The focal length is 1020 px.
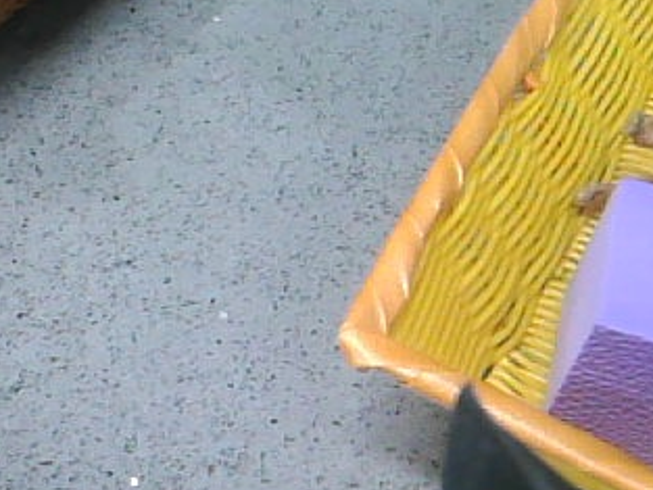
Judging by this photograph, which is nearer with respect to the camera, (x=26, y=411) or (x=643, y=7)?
(x=26, y=411)

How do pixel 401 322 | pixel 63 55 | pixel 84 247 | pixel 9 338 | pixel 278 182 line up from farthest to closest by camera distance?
pixel 63 55, pixel 278 182, pixel 84 247, pixel 9 338, pixel 401 322

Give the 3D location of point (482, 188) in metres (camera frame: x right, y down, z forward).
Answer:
(0.050, -0.019, 0.346)

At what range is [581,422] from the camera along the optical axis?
32.3 centimetres

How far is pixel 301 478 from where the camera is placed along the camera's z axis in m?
0.343

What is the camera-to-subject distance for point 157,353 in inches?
14.51

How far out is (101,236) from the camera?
15.75 inches

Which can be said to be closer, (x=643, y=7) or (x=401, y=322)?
(x=401, y=322)

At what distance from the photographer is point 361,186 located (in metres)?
0.423

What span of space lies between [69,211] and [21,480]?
0.385 ft

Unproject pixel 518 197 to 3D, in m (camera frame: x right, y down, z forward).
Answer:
(0.065, -0.017, 0.366)

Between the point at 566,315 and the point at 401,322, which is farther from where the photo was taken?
the point at 566,315

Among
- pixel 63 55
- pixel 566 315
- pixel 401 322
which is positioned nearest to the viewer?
pixel 401 322

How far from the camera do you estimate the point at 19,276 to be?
1.268ft

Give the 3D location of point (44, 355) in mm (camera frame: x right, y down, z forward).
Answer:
(-102, 40, 365)

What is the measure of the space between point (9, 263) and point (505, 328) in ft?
0.612

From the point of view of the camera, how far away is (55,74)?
45.6 centimetres

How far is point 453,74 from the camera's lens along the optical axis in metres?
0.467

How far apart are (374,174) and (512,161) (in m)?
0.076

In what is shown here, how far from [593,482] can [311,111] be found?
0.734 ft

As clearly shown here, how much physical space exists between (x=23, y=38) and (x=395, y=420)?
0.832ft

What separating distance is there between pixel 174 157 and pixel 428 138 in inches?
4.22

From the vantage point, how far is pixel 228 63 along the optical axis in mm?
465
